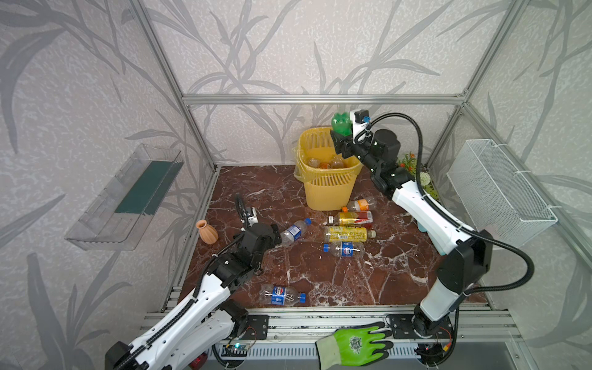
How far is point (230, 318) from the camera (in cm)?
63.2
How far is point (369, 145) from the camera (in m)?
0.641
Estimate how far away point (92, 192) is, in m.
0.594
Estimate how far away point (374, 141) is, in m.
0.569
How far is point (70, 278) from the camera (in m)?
0.545
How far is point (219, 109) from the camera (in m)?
1.015
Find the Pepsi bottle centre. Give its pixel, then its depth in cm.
(342, 249), 86.7 cm
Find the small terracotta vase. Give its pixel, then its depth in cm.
(208, 234), 88.7 cm
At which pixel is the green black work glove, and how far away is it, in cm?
(362, 346), 70.4 cm
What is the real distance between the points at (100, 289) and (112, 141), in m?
0.411
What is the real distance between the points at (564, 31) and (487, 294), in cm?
86.6
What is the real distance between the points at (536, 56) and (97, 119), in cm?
127.1
